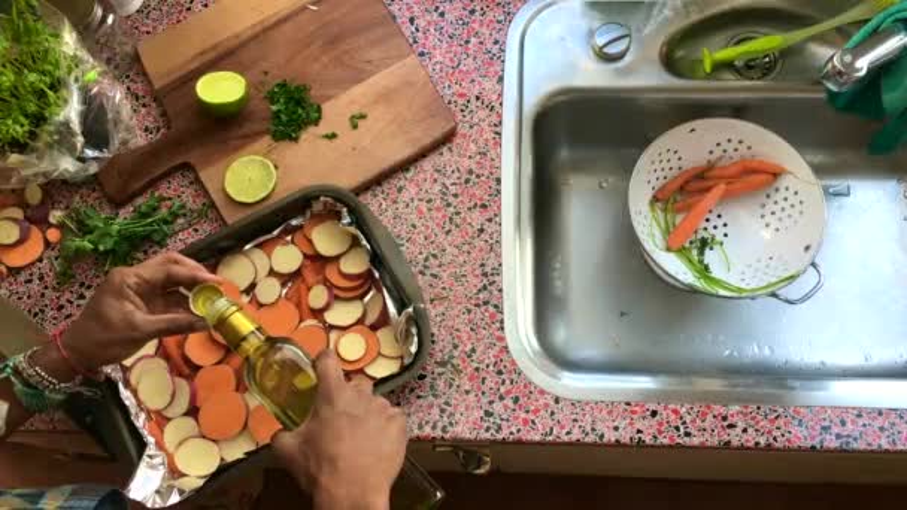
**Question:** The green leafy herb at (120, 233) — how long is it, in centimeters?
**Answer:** 16.5 cm

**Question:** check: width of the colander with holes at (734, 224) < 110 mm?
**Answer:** no

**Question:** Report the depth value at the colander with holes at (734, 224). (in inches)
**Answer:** 58.5 in

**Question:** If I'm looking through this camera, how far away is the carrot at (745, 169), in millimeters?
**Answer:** 1454 mm

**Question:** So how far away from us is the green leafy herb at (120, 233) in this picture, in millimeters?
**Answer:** 1392 mm

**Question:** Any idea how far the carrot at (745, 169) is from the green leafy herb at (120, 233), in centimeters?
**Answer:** 69.0 cm

